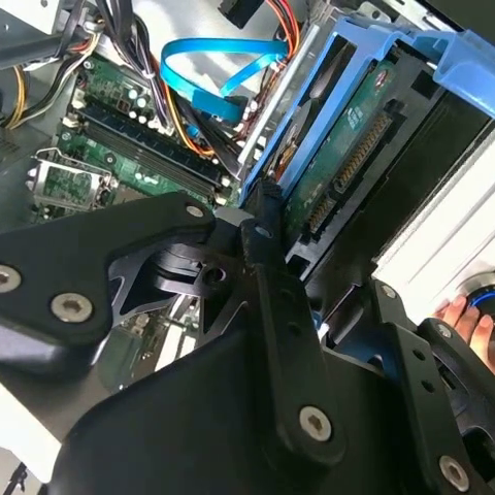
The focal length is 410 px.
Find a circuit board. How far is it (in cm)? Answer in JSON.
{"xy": [360, 143], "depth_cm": 11.5}
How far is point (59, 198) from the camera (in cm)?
40.2
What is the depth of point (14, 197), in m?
0.373
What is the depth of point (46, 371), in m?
0.063
